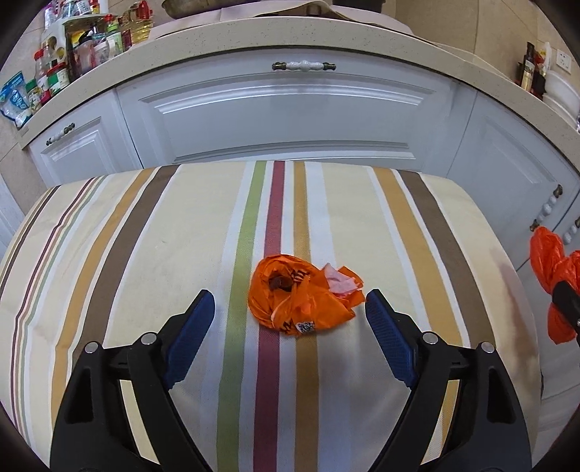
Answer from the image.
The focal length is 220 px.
Provide the 3D position vector of the crumpled orange wrapper in the camera's frame, axes x right, y down, z forward, in cm. (0.5, 3.2, 11.2)
